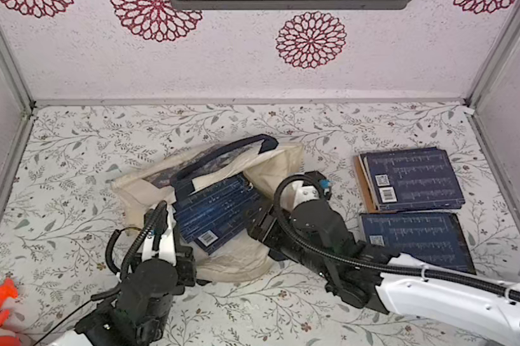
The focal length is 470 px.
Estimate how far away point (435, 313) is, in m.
0.553
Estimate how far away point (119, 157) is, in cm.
112.4
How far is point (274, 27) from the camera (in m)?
1.122
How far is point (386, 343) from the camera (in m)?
0.852
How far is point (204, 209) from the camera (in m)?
0.963
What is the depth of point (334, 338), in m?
0.861
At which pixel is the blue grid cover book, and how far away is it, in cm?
(424, 178), 101.4 cm
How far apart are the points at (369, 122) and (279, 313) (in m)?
0.556
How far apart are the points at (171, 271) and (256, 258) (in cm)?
31.7
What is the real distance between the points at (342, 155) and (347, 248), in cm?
50.0
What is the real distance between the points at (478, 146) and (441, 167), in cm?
18.6
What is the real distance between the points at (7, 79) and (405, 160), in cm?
97.5
